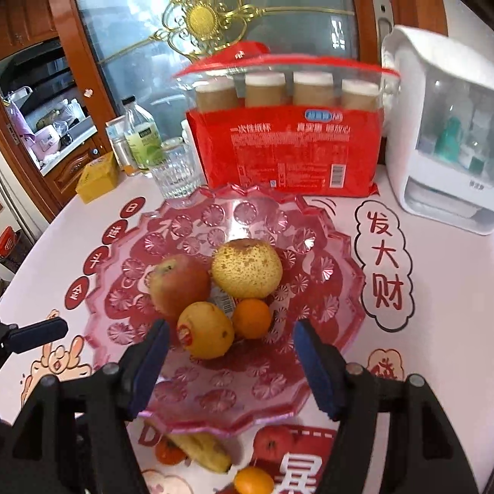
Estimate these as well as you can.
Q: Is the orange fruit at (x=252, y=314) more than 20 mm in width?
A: yes
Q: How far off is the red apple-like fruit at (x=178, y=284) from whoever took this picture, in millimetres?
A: 225 mm
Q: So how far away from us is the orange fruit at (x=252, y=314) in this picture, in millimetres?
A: 210 mm
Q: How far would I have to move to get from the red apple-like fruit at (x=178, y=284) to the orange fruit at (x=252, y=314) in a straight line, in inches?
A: 3.1 in
